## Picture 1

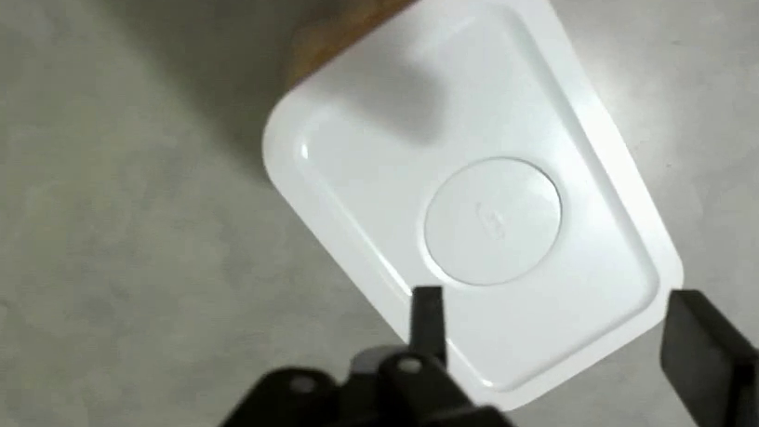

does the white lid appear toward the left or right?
right
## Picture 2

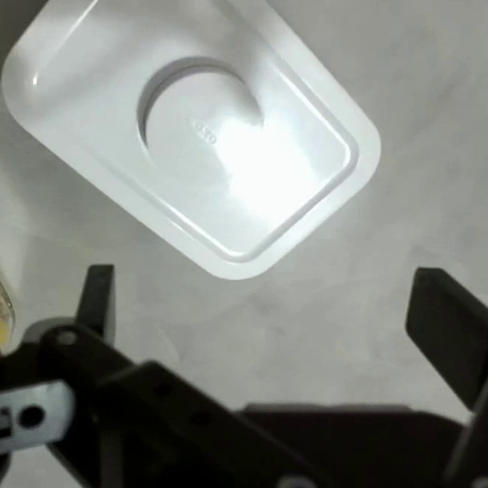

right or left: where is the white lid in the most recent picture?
left
